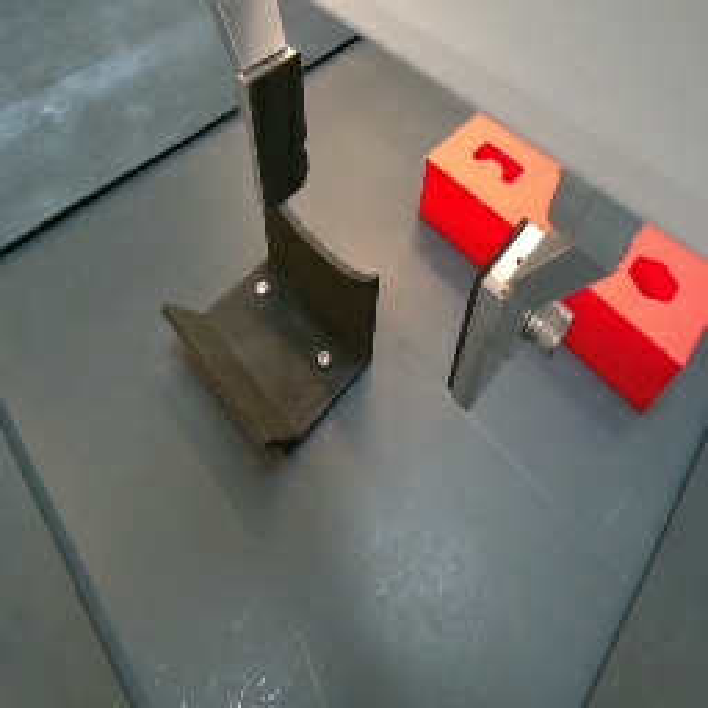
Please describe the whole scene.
The two fingers of a gripper extend from the top of the view over a flat grey surface. A dark, open-sided bracket held by two screws sits near one finger, and a red block with shaped recesses in its top lies partly behind the other. The surface shows some scratches and light reflections.
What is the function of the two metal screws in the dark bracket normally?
Screws of this kind are normally used to fasten a part firmly to a surface.
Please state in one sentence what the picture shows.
The picture shows a gripper above a grey work surface that holds a dark bracket and a red block with shaped recesses.
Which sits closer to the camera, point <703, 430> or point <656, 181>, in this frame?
point <656, 181>
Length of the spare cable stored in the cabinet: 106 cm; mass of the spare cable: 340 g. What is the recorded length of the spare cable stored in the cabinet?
The recorded length of the spare cable is 106 cm.
